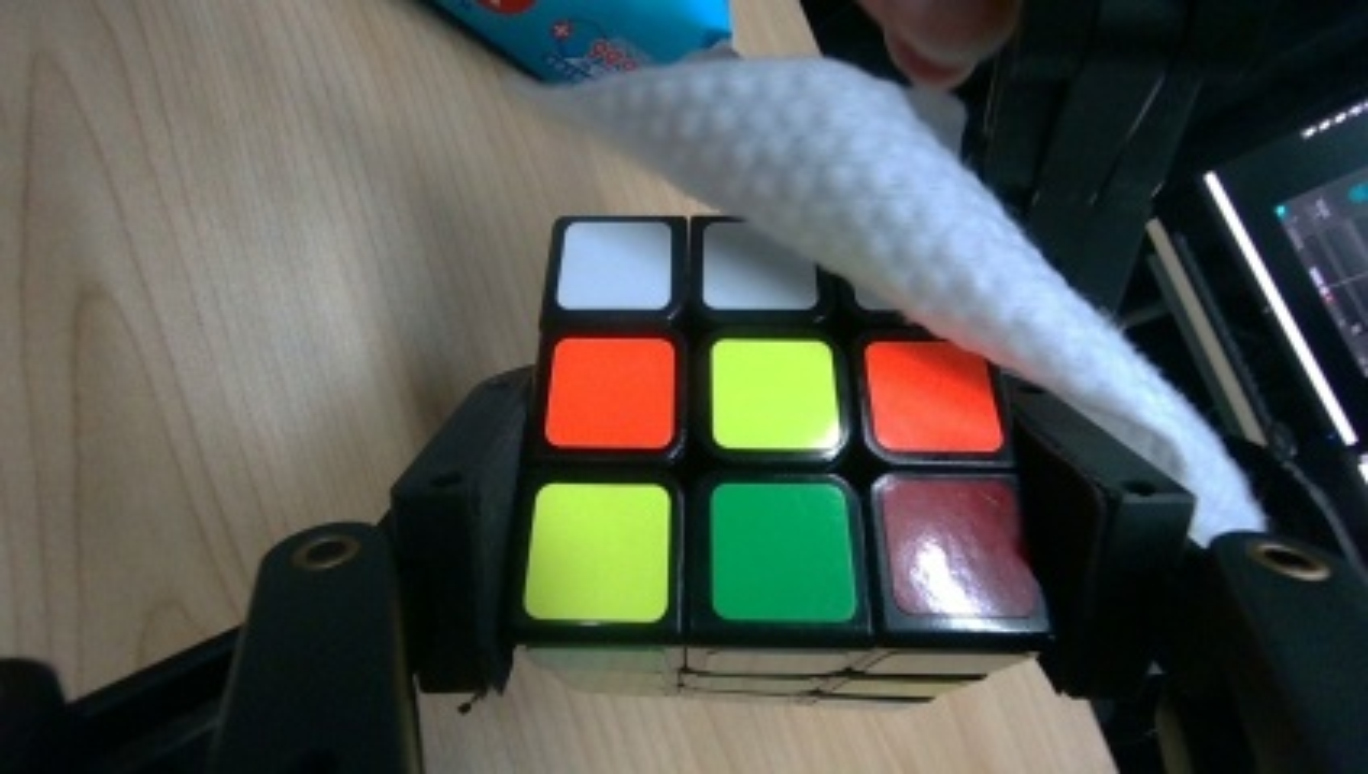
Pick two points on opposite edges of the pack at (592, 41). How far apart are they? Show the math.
Physical size ≈ 8.4 cm
Endpoints: (482, 41), (727, 41)
Apparent size = 727 - 482 = 245 px
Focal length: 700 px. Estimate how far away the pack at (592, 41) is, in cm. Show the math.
Distance from the camera = focal length · physical size / apparent size = 700 · 8.4 / 245 = 24.0 cm
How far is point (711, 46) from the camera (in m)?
0.246
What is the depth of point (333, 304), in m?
0.162
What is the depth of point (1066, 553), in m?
0.073
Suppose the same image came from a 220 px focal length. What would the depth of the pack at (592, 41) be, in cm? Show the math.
Distance from the camera = focal length · physical size / apparent size = 220 · 8.4 / 245 = 7.5 cm
